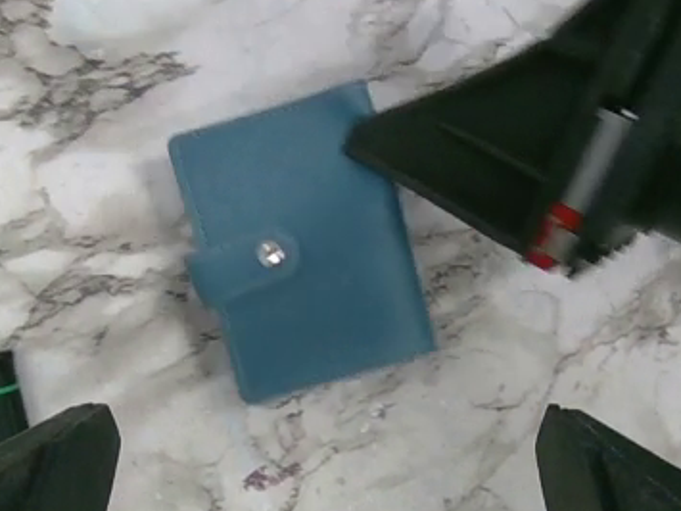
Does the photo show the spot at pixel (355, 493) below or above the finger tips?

below

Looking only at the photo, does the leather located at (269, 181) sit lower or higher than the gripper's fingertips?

higher

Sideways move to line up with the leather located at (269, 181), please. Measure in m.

left: 0.026 m

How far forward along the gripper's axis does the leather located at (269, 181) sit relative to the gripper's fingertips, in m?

approx. 0.137 m

